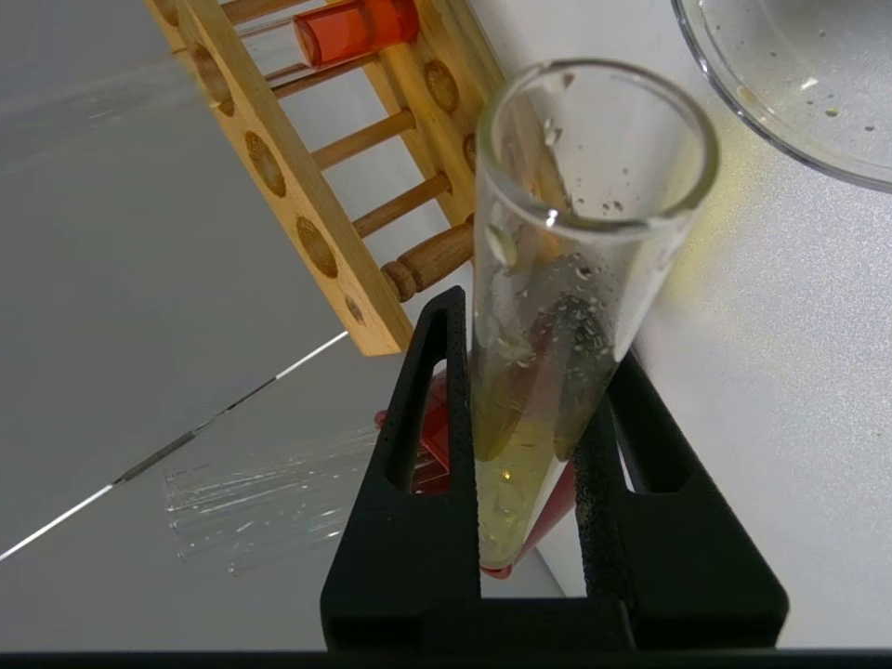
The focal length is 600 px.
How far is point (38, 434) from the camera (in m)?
0.334
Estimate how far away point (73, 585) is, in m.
0.338
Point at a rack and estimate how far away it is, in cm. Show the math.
Location: (434, 75)
Opposite edges: (256, 186), (486, 44)
Span in the image = sqrt((486 - 256)^2 + (186 - 44)^2) = 270 px
True span ≈ 9.3 cm
Distance from the camera = focal length * true span / span in the image = 600 * 9.3 / 270 = 20.7 cm
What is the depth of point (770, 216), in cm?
16.5
